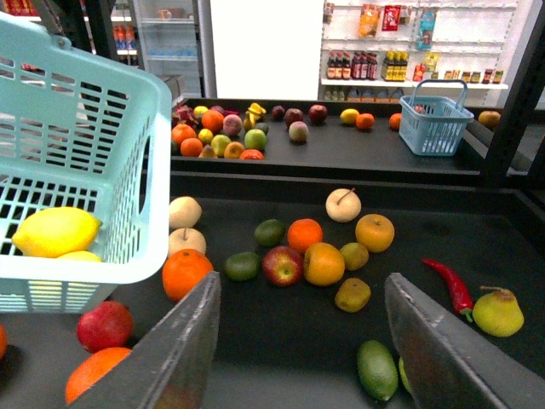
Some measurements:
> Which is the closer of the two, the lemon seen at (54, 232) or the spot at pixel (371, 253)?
the lemon seen at (54, 232)
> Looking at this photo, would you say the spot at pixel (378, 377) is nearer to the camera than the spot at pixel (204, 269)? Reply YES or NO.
YES
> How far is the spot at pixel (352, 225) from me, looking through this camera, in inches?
roughly 34.7 inches
